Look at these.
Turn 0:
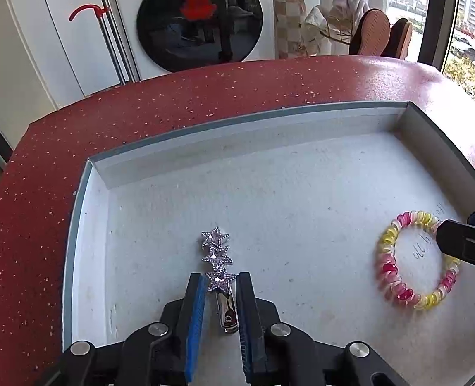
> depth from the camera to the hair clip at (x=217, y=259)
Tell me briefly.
Maybe 142 millimeters.
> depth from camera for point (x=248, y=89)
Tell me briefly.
Somewhere near 279 millimeters.
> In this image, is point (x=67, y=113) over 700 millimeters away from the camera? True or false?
false
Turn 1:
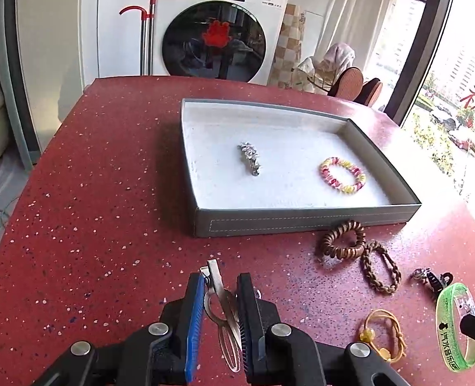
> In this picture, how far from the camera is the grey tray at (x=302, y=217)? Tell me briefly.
226 millimeters from the camera.
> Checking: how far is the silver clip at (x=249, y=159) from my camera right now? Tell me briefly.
Around 301 millimeters.
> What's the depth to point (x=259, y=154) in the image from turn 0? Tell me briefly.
197 millimeters.
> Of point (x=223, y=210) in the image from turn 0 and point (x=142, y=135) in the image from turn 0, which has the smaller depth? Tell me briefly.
point (x=223, y=210) in the image from turn 0
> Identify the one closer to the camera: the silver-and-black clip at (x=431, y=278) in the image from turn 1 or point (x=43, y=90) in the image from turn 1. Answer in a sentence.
The silver-and-black clip at (x=431, y=278) in the image from turn 1 sits closer.
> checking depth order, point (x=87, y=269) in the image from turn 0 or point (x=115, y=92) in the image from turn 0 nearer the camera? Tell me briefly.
Looks like point (x=87, y=269) in the image from turn 0.
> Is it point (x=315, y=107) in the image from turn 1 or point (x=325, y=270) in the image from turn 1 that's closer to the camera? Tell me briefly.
Point (x=325, y=270) in the image from turn 1.
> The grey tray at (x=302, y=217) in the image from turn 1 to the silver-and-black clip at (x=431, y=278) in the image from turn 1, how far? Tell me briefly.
Looks like 183 millimeters.
